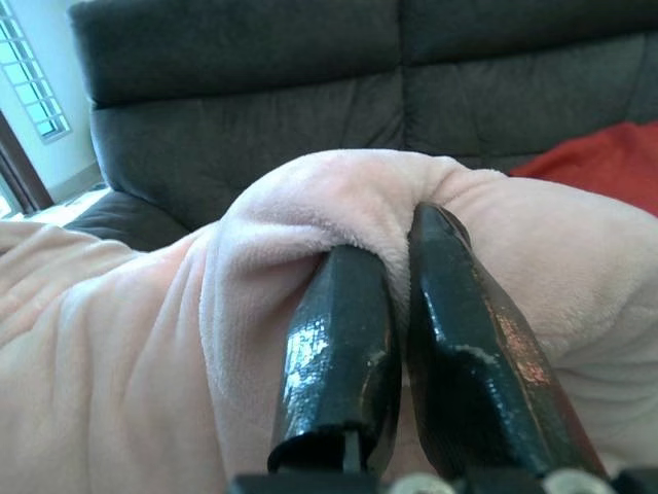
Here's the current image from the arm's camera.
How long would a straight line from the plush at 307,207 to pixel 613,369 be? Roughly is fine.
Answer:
That's roughly 0.07 m.
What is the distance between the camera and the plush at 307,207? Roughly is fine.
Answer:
Its depth is about 0.08 m.
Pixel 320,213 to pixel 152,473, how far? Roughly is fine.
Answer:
Around 0.08 m.
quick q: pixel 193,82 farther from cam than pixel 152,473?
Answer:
Yes
